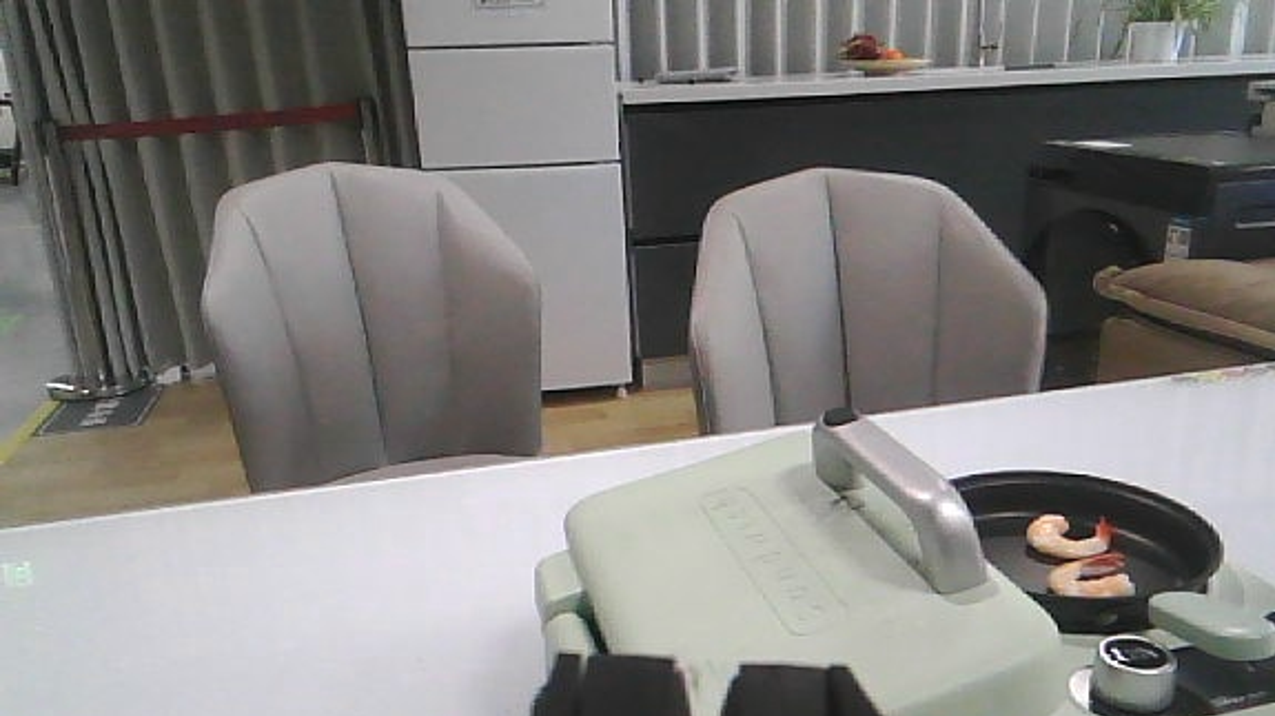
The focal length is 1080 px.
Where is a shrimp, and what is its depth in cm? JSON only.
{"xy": [1092, 577], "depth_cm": 58.2}
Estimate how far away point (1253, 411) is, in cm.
99.8
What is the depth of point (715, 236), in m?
1.41
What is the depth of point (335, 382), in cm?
167.5
